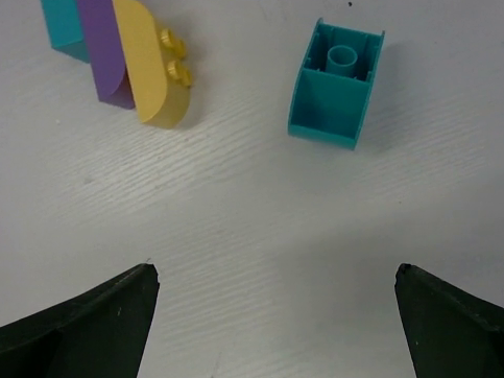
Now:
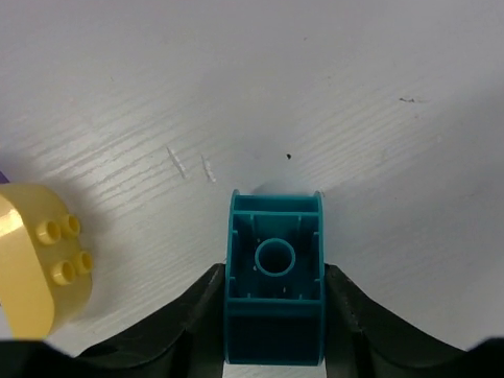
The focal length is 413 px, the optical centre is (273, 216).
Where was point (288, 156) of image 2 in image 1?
[349, 3]
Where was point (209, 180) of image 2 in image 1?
[286, 21]
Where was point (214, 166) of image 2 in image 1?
[291, 10]
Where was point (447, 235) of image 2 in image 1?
[477, 77]
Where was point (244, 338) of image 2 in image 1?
[302, 103]
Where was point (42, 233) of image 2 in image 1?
[164, 36]
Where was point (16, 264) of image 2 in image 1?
[145, 54]
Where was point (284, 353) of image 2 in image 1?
[330, 118]
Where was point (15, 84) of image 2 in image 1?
out of view
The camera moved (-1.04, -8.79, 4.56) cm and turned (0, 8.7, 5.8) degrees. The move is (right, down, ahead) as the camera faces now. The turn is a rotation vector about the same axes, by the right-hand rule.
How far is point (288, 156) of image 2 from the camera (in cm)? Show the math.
In image 1: (349, 3)
Lens distortion: small
Corrected for the turn = (349, 3) rotated by (0, -8.7, -5.8) degrees = (264, 2)
Parallax in y = 2 - 156 = -154 px
Pixels from centre = 2 - 216 = -214 px
Depth = (focal length · move down - pixels from centre · move ahead) / parallax = (413 · (-8.79) - (-214) · 4.56) / (-154) = (-3630.27 - (-975.84)) / (-154) = -2654.43 / (-154) = 17.2 cm
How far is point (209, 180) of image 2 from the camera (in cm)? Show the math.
In image 1: (286, 21)
Lens distortion: small
Corrected for the turn = (286, 21) rotated by (0, -8.7, -5.8) degrees = (203, 22)
Parallax in y = 22 - 180 = -158 px
Pixels from centre = 22 - 216 = -194 px
Depth = (focal length · move down - pixels from centre · move ahead) / parallax = (413 · (-8.79) - (-194) · 4.56) / (-158) = (-3630.27 - (-884.64)) / (-158) = -2745.63 / (-158) = 17.4 cm
